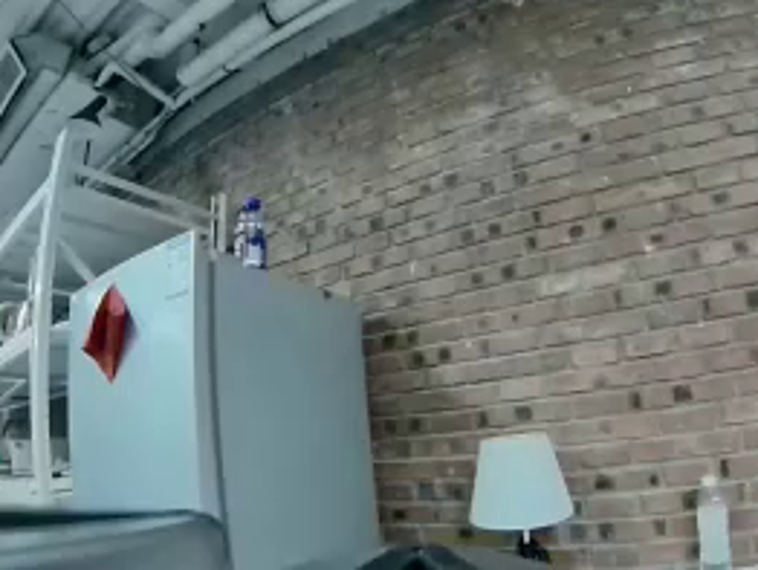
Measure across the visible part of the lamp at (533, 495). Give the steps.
True size: about 19.1 cm
Edge pixels: (476, 488), (570, 501)
Apparent size = sqrt((570 - 476)^2 + (501 - 488)^2) = 95 px
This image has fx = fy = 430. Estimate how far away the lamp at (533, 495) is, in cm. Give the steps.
Distance = focal length * true size / apparent size = 430 * 19.1 / 95 = 86.5 cm
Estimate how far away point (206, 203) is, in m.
1.635
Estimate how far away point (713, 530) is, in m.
0.756
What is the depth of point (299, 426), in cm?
88.0
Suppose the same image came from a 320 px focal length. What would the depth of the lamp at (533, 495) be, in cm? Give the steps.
Distance = focal length * true size / apparent size = 320 * 19.1 / 95 = 64.3 cm
